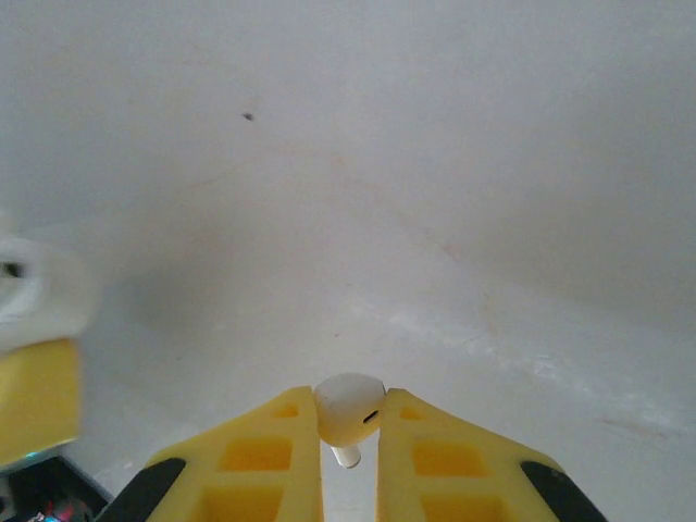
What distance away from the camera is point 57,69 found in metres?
0.20

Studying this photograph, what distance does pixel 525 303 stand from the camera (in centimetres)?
11.7

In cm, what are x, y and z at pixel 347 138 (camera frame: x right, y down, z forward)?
(0.0, -3.8, 13.2)

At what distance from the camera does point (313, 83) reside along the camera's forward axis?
13.3 cm

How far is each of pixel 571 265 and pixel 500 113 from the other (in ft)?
0.14

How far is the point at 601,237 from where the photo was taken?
10.3cm

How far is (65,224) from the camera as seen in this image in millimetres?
239

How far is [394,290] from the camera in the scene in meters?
0.14

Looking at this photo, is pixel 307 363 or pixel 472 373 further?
pixel 307 363

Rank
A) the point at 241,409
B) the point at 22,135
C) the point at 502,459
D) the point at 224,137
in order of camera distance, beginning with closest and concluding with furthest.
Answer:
the point at 502,459 < the point at 224,137 < the point at 241,409 < the point at 22,135

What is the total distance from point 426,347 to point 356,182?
0.188 feet

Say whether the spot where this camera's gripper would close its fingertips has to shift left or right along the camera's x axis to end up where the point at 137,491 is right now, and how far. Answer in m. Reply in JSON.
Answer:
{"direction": "left", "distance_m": 0.029}

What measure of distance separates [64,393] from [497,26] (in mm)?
147

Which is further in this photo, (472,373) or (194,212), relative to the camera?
(194,212)

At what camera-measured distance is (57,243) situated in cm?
25.1

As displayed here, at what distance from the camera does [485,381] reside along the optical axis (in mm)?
130

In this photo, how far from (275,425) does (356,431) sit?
1.7cm

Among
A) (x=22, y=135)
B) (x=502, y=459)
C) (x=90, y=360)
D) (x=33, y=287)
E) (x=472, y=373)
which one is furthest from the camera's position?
(x=90, y=360)

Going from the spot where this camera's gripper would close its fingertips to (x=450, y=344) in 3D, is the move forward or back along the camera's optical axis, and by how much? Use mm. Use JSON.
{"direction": "forward", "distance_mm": 39}

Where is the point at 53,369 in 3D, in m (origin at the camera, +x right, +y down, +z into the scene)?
(-0.077, 0.028, 0.111)

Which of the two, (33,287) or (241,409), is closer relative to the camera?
(33,287)

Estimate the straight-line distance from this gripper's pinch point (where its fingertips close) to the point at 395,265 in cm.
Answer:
5.4

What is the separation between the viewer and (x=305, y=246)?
0.501ft

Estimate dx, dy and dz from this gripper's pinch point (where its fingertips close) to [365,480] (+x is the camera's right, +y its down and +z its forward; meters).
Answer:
(0.007, 0.054, 0.075)

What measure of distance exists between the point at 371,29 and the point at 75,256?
0.21m

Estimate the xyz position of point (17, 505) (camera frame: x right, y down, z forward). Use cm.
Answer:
(-26.2, 19.5, 33.9)
